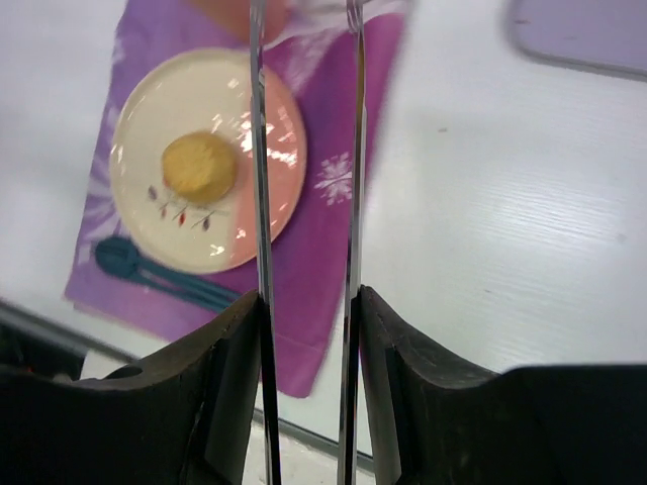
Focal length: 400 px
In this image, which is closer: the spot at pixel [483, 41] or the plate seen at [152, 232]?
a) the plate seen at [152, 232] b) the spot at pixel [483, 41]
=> b
